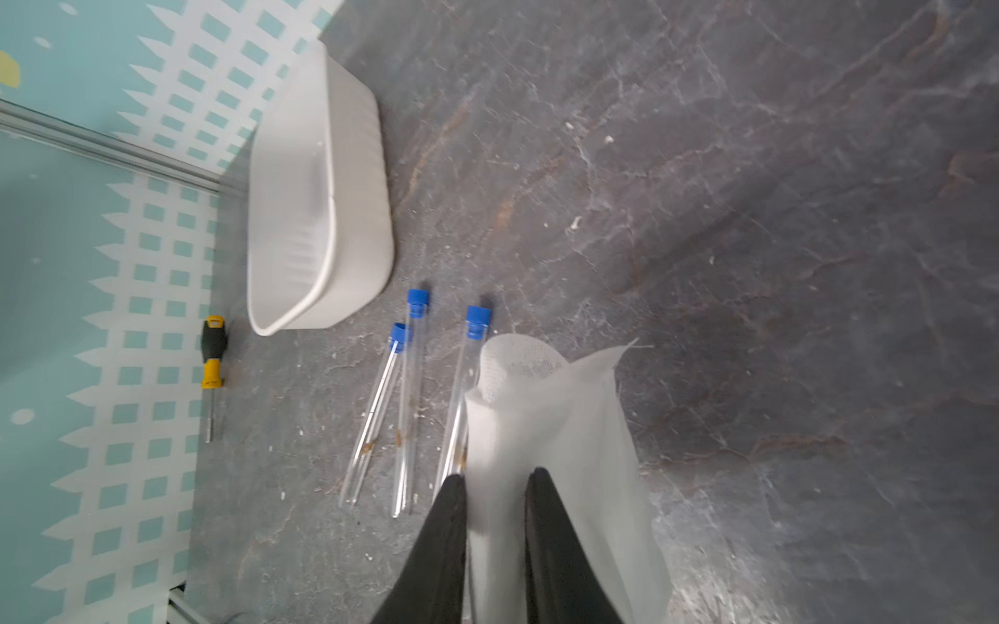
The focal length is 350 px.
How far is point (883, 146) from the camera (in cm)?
13.1
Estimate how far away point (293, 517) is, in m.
0.367
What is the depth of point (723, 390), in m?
0.152
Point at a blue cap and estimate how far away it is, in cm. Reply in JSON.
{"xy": [400, 326], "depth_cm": 28.0}
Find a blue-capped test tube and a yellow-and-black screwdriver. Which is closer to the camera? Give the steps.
Blue-capped test tube: pixel (390, 369), depth ≈ 29.5 cm
Yellow-and-black screwdriver: pixel (213, 332), depth ≈ 55.6 cm
Depths: 29.5 < 55.6
Closer to the camera: blue-capped test tube
